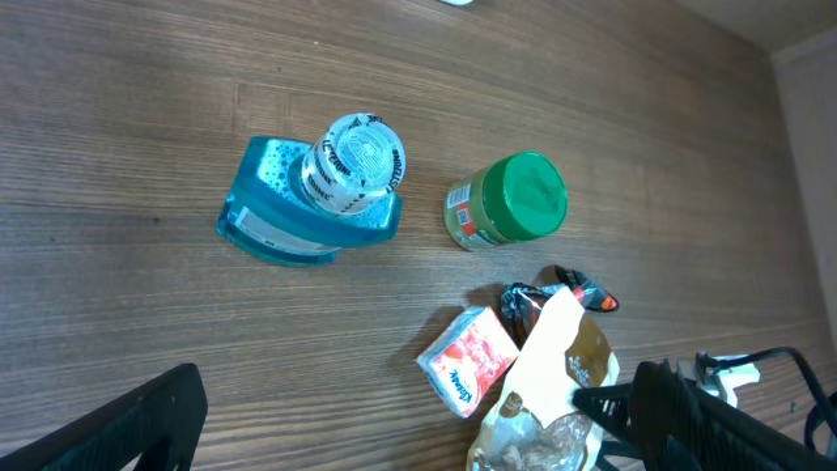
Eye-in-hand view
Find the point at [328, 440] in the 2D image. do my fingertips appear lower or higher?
higher
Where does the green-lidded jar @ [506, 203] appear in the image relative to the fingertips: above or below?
above
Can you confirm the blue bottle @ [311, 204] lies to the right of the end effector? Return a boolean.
false
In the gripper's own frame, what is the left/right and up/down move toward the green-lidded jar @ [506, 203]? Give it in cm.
right: 6.3 centimeters / down: 4.0 centimeters
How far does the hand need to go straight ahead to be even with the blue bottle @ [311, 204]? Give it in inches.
3.5 inches
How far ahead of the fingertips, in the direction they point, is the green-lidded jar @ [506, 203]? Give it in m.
0.211 meters
